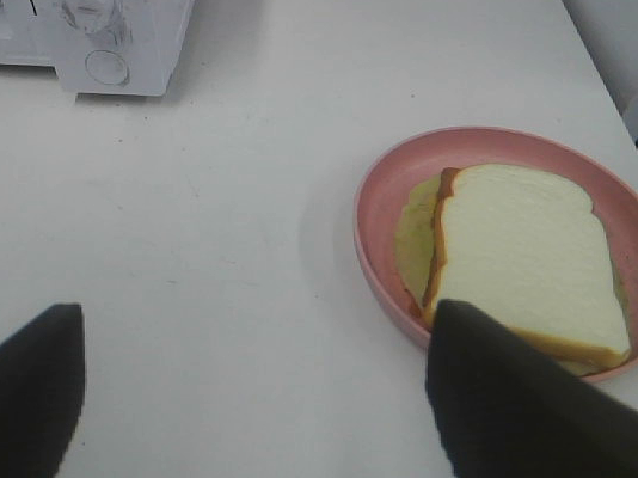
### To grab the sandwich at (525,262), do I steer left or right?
right

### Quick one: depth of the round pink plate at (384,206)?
approximately 44.4cm

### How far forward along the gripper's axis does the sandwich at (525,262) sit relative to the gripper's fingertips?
approximately 22.2cm

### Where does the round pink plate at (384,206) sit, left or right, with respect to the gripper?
right

